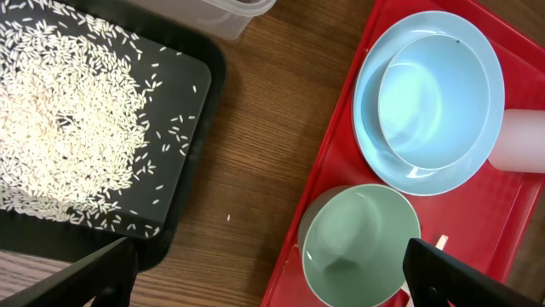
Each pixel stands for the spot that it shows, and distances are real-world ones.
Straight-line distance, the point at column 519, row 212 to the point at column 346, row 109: twenty-seven centimetres.
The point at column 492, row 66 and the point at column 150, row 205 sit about thirty-seven centimetres from each other.
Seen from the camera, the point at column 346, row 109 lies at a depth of twenty-eight centimetres.
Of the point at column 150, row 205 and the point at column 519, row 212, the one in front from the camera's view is the point at column 150, row 205.
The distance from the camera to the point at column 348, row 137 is twenty-eight centimetres.
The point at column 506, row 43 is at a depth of thirty-one centimetres.
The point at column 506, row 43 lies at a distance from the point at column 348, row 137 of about twenty-two centimetres.
